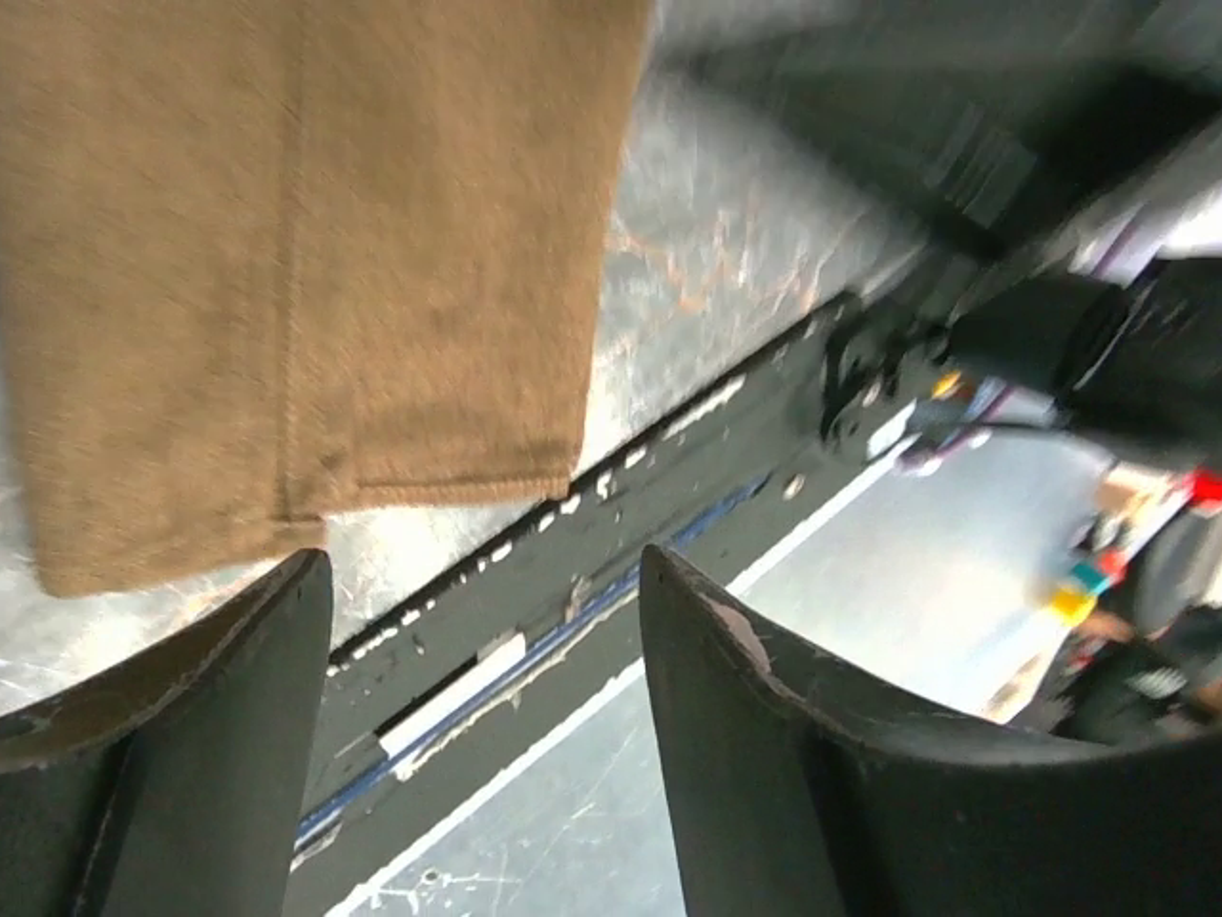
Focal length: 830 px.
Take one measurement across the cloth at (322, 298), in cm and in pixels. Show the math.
Actual span ≈ 16.3 cm
Opposite edges: (0, 298), (596, 298)
Span in the image = 596 - 0 = 596 px
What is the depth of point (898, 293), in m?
0.38
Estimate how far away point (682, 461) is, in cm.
34.8
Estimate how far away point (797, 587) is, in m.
0.46
